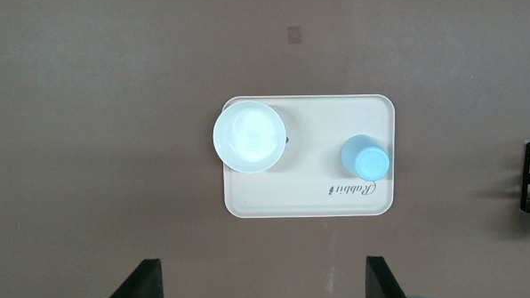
[request] Which edge of the image, right or left, is the gripper closer to than the light blue cup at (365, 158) is?
A. right
B. left
[reply] B. left
[request] Which vertical rule-of-thirds line is the light blue cup nearer to: right or left?
A. left
B. right
[reply] B. right
